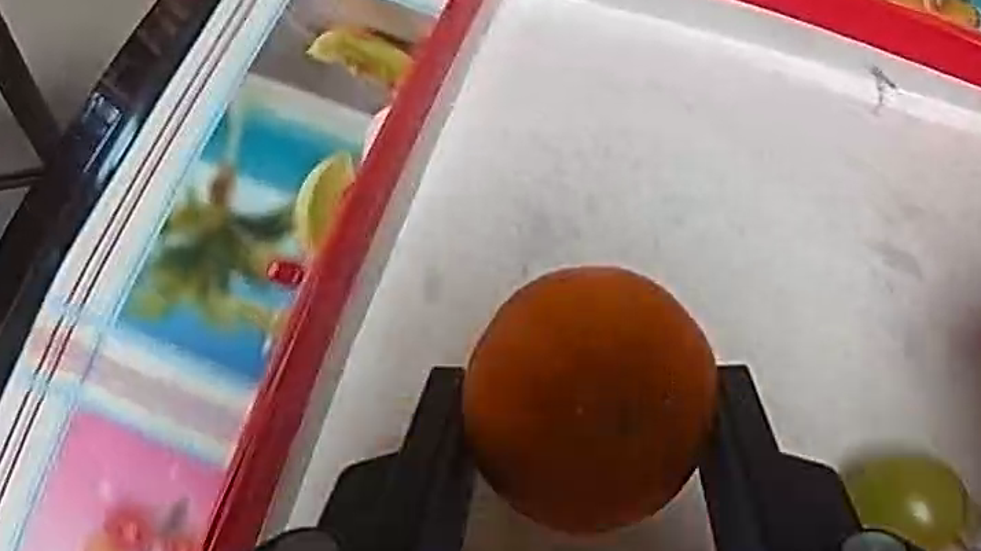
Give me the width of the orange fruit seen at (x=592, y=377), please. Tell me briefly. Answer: The orange fruit seen at (x=592, y=377): about 3.1 cm.
